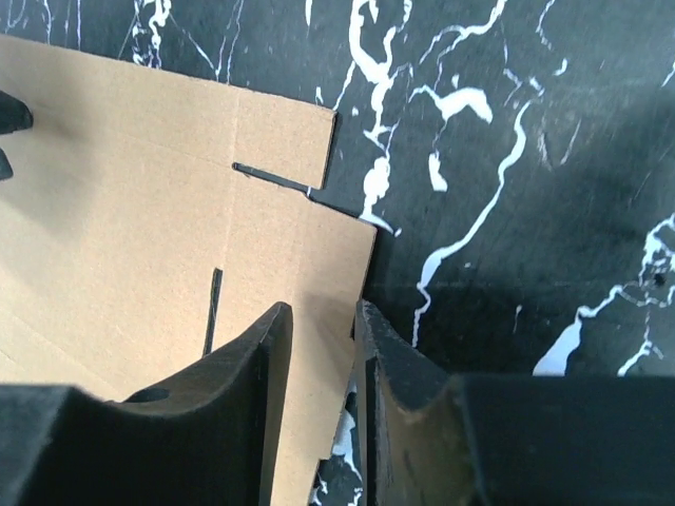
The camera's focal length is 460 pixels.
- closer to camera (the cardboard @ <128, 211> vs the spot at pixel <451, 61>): spot at pixel <451, 61>
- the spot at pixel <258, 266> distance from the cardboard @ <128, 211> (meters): 0.077
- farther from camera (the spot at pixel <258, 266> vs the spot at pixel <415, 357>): spot at pixel <258, 266>
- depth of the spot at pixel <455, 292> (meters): 0.137
